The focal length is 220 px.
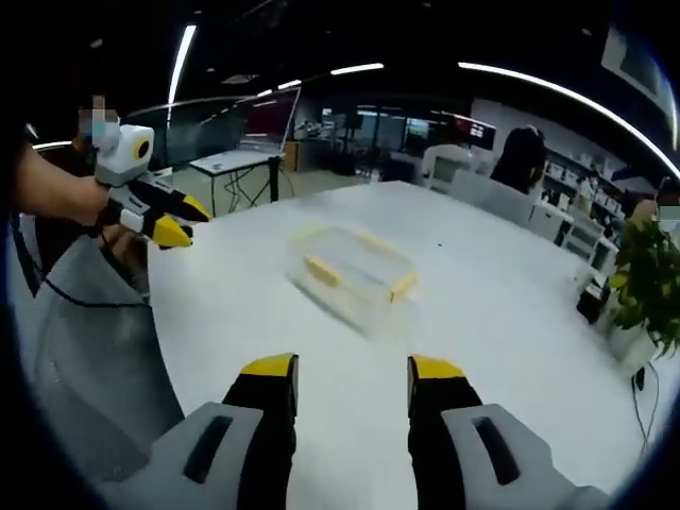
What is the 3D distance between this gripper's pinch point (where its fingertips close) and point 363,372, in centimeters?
12.7

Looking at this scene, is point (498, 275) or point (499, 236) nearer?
point (498, 275)

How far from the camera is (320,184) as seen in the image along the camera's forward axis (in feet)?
13.079

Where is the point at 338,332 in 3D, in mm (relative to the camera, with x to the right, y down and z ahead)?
(-15, 95, 280)

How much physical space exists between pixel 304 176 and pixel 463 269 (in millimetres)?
4489

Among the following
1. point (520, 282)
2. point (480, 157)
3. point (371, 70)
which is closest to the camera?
point (520, 282)

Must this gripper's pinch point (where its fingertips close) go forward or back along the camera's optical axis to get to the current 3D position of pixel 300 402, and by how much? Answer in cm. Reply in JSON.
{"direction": "forward", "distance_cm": 6.4}

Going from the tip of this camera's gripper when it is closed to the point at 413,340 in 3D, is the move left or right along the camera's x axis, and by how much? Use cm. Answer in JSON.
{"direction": "right", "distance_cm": 7.3}

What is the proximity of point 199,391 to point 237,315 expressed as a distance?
0.127 m

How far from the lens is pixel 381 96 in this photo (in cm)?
410.6

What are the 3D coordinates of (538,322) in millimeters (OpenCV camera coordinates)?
(358, 122, 302)

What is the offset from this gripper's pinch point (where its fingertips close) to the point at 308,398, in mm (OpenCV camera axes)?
(-54, 89, 69)

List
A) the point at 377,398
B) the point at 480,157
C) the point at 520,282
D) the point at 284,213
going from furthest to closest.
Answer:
the point at 480,157
the point at 284,213
the point at 520,282
the point at 377,398

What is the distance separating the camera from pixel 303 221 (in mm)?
571

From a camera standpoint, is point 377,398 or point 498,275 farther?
point 498,275

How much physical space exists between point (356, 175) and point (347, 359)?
5.018 metres

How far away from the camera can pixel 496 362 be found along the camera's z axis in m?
0.238

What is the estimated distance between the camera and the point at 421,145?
14.170 ft

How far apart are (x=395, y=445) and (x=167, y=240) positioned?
0.313 meters

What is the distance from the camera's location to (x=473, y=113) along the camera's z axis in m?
3.678

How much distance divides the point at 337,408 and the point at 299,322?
129mm

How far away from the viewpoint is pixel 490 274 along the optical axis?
0.432 metres

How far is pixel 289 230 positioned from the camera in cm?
52.1

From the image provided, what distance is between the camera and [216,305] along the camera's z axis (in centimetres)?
28.9

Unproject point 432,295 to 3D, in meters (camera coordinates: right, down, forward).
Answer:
(0.140, 0.063, 0.358)

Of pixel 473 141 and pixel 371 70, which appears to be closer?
pixel 473 141

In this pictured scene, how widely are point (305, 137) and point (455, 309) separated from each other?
5.725 metres
